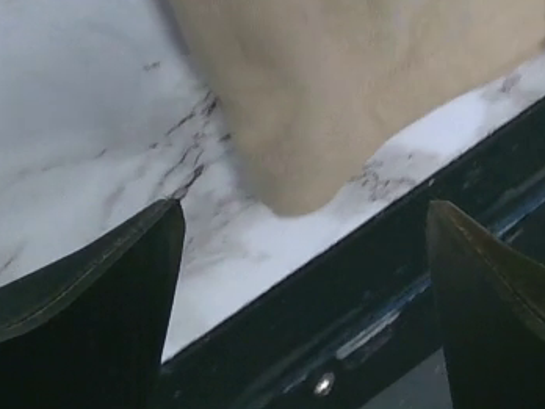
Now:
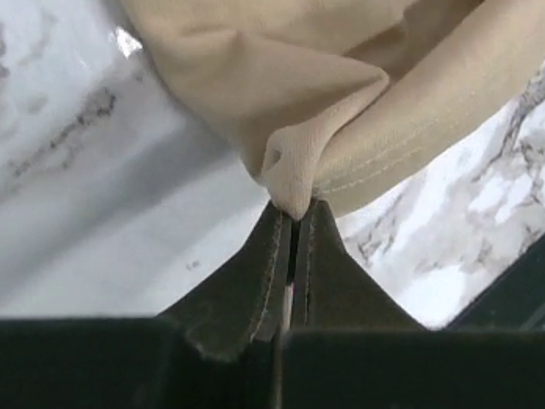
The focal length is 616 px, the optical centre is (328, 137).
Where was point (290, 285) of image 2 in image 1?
on the gripper
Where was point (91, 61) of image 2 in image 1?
out of view
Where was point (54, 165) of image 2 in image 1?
out of view
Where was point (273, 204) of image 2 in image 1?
on the gripper
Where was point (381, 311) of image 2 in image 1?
on the gripper
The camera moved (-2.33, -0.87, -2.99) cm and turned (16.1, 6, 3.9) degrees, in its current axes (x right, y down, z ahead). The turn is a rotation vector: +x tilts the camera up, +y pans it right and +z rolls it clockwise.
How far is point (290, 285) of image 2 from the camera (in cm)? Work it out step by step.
Match in image 1: it moves with the camera, so can't triangulate
Estimated depth ≈ 9.2 cm
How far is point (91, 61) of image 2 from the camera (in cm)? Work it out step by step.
Match in image 1: out of view, so can't triangulate
Estimated depth ≈ 15.6 cm
